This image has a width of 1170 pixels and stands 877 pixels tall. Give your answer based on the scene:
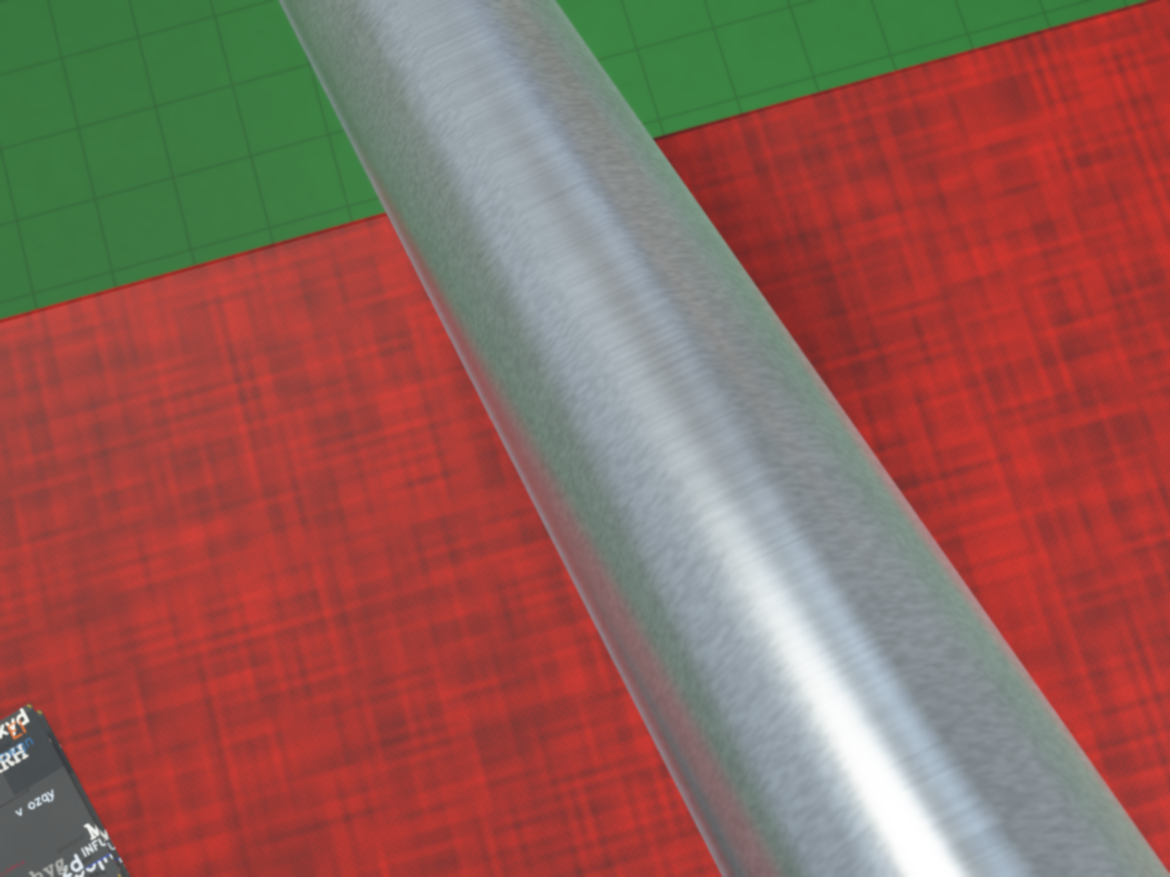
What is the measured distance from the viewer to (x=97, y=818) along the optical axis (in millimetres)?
587

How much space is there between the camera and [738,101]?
1.34 meters

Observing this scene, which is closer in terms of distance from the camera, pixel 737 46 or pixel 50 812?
pixel 50 812

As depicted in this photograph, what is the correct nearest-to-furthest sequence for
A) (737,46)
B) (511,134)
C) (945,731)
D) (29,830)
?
(945,731), (511,134), (29,830), (737,46)

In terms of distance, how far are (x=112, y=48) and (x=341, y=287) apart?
2.619 feet

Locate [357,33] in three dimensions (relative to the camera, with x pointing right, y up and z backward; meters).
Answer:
(-0.039, 0.069, -0.390)

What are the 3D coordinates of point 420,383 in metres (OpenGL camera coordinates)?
(-0.044, 0.015, -0.617)

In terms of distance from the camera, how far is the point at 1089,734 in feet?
1.91

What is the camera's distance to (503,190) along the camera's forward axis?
1.119 ft

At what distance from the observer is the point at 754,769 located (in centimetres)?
25.9

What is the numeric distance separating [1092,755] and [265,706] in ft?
0.70

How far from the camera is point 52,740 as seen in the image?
59.3 centimetres

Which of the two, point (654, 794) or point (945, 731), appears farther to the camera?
point (654, 794)

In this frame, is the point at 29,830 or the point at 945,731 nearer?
the point at 945,731

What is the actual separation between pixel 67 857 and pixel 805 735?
1.188 ft

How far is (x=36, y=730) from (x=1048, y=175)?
0.31m

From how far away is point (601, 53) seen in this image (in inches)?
53.32

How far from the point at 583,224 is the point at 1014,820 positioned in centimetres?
12.3

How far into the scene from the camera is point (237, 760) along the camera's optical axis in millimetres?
591

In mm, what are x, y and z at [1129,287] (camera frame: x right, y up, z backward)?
(147, 41, -616)

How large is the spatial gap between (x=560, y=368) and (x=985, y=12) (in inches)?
43.00

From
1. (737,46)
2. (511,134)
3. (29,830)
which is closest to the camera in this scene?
(511,134)

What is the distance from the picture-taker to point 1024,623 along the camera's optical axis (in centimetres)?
59.2
